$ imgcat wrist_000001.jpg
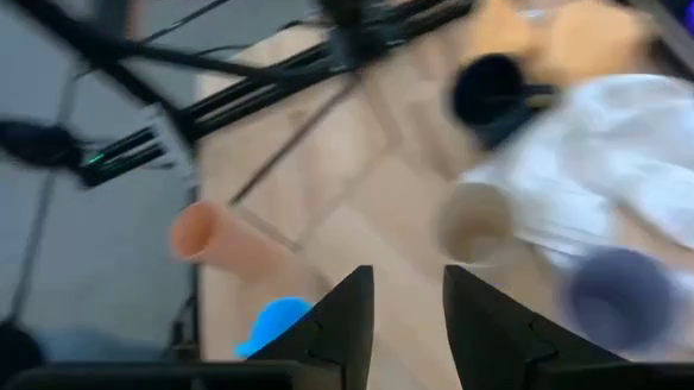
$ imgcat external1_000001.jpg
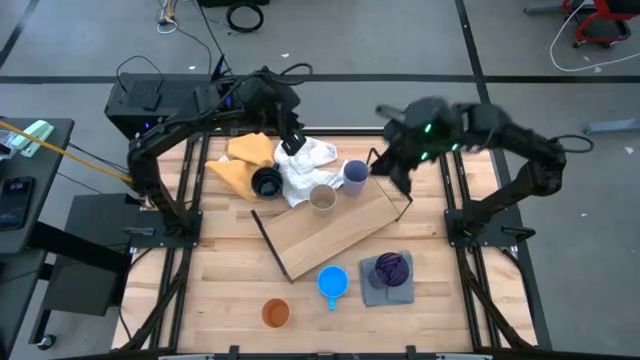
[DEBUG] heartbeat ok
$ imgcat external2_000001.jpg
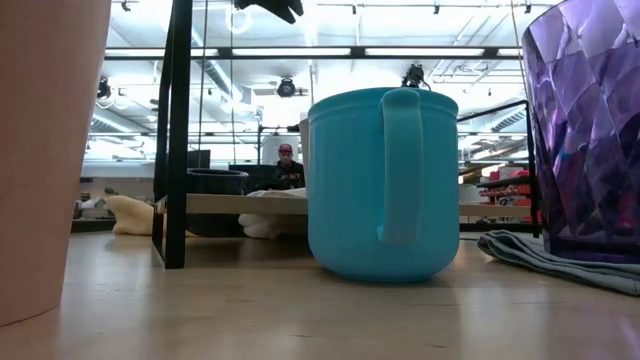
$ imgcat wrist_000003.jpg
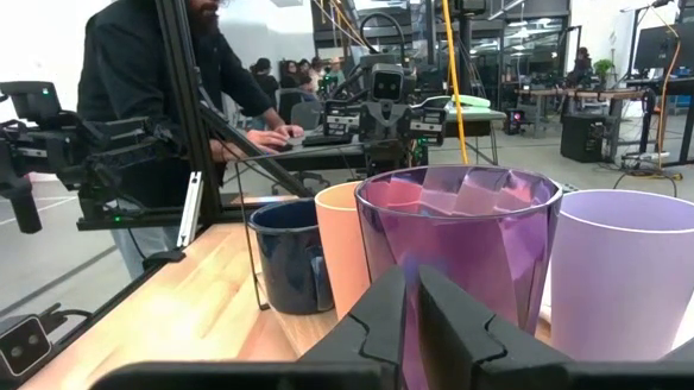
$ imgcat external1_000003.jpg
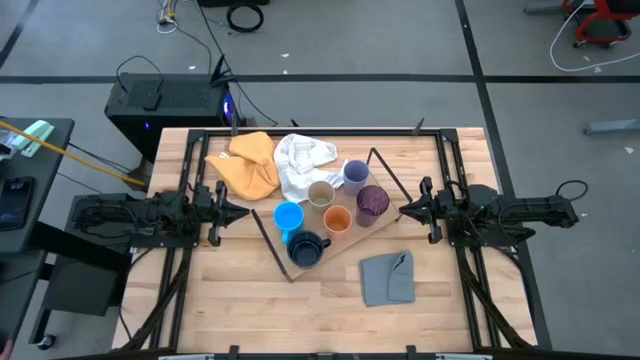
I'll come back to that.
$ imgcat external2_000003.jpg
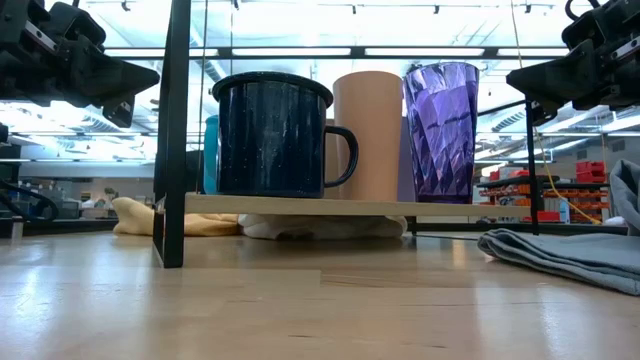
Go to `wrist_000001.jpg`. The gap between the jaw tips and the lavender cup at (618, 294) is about 28.2 centimetres.
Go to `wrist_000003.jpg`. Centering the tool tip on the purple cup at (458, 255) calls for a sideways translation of 1.7 centimetres right.
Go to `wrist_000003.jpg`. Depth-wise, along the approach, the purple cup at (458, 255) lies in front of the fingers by 2.3 centimetres.
